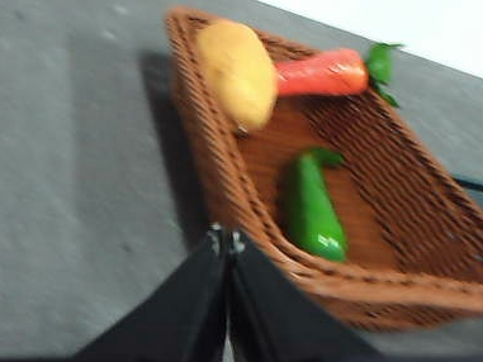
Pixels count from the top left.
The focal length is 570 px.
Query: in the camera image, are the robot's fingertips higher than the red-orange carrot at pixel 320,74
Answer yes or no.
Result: No.
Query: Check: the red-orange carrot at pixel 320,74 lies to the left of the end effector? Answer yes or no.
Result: no
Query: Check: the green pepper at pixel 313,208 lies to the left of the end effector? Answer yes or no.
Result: no
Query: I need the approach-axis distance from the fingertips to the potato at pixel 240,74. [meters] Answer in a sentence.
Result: The approach depth from the fingertips to the potato at pixel 240,74 is about 0.27 meters.
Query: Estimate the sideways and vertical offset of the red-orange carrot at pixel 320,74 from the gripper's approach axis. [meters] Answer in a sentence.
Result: In gripper coordinates, pointing the fingers straight at the red-orange carrot at pixel 320,74 calls for a shift of 0.08 meters to the right and 0.05 meters down.
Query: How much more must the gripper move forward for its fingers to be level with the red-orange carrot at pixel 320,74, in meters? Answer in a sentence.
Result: Along the gripper's pointing direction, the red-orange carrot at pixel 320,74 lies ahead of the fingertips by 0.35 meters.
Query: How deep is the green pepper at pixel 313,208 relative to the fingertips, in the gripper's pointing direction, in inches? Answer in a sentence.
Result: The fingertips would draw level with the green pepper at pixel 313,208 after a forward move of 7 inches.
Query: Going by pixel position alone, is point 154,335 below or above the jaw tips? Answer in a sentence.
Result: Point 154,335 appears below the jaw tips in the frame.
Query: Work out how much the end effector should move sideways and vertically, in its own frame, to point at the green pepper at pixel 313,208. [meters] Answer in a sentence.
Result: The alignment correction needed for the green pepper at pixel 313,208 in the gripper's own frame is 0.05 meters to the right and 0.09 meters down.
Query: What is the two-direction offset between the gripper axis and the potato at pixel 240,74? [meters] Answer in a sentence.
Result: The in-plane displacement from the gripper axis to the potato at pixel 240,74 amounts to 0.01 meters to the right and 0.03 meters down.
